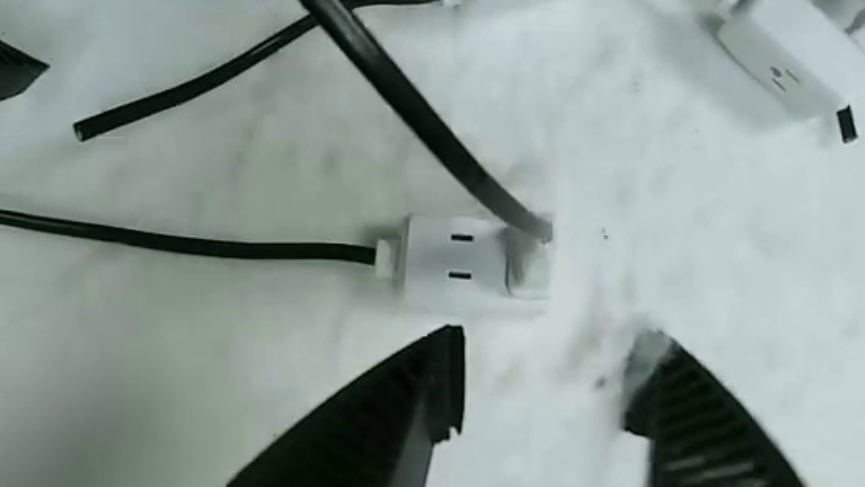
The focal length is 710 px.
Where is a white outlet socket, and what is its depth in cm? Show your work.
Location: (451, 263)
Endpoints: (375, 262), (548, 269)
Size in the image = √((548 − 375)² + (269 − 262)²) = 173 px
Physical size ≈ 5.5 cm
Distance = focal length × physical size ÷ size in the image = 710 × 5.5 ÷ 173 = 22.6 cm
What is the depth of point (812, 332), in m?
0.250
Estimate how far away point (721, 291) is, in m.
0.249
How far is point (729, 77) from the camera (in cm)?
27.0
